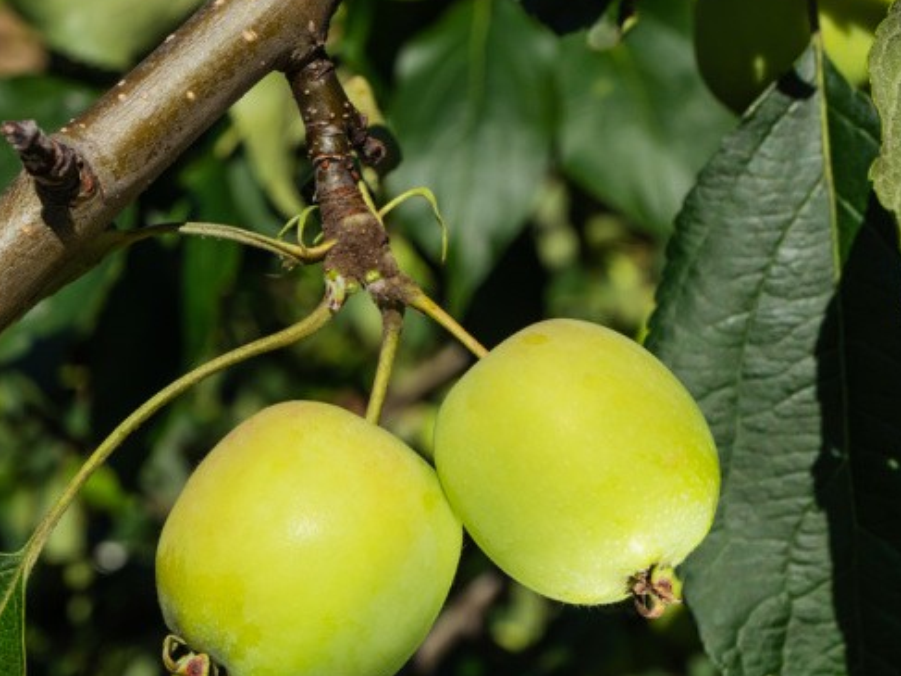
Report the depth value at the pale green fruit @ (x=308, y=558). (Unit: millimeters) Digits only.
272
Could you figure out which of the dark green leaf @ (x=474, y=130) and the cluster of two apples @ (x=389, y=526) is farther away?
dark green leaf
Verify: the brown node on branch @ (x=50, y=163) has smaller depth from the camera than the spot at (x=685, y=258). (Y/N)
Y
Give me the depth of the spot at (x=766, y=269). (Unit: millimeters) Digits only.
326
